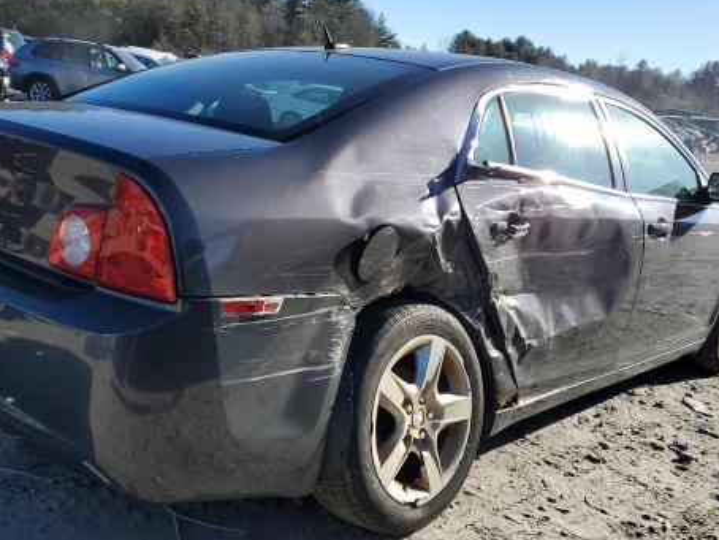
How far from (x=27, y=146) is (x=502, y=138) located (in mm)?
1698

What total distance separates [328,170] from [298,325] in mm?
469

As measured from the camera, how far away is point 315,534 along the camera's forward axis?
2.52m

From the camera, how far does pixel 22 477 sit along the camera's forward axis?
2.52 m

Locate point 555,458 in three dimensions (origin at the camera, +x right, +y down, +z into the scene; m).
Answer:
(0.81, 0.79, 3.33)

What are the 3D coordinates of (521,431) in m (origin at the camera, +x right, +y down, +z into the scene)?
(0.73, 0.73, 3.58)

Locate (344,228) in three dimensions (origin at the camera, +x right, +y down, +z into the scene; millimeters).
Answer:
(-44, -119, 2209)

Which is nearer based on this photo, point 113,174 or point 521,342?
point 113,174

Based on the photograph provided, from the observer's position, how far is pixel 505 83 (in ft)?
9.98

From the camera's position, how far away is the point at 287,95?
105 inches

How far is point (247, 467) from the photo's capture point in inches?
82.6

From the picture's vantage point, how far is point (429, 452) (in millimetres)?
2577

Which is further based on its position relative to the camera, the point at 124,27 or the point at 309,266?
the point at 124,27

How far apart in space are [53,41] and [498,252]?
666 inches

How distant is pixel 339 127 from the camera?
7.79 feet

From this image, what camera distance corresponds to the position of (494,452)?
331 centimetres

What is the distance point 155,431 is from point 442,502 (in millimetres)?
1147

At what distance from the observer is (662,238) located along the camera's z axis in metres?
3.74

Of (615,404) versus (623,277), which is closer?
(623,277)

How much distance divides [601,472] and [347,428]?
1471 mm

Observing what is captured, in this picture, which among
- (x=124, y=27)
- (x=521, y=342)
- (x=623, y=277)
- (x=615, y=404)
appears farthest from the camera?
(x=124, y=27)

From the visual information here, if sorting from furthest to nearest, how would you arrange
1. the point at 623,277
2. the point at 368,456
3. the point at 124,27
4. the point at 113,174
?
the point at 124,27 → the point at 623,277 → the point at 368,456 → the point at 113,174

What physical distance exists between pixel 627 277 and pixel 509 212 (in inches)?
37.2
